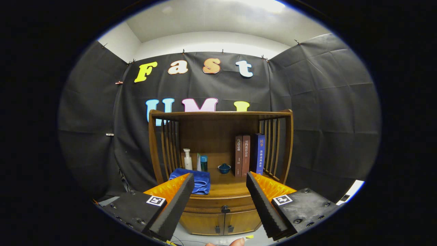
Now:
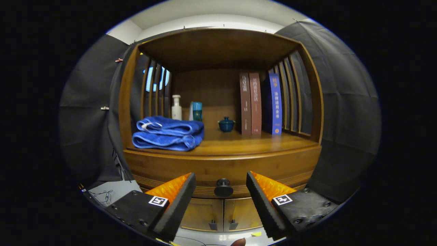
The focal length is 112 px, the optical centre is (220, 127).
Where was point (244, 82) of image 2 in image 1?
[239, 144]
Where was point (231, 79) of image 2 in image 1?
[228, 130]
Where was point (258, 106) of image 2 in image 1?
[247, 160]
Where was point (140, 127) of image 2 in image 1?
hidden
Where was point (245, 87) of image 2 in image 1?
[239, 148]
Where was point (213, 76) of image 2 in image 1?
[213, 126]
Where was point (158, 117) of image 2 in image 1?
[178, 170]
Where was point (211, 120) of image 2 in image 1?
[212, 163]
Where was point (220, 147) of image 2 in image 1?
[222, 191]
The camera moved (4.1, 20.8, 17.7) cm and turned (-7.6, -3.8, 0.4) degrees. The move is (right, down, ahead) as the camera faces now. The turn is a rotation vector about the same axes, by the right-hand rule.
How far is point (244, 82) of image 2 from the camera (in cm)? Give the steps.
Match in image 1: (239, 144)
Lens distortion: too large to triangulate
Depth ≈ 37.6 cm
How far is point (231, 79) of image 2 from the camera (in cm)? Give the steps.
Match in image 1: (228, 130)
Lens distortion: too large to triangulate
Depth ≈ 53.7 cm
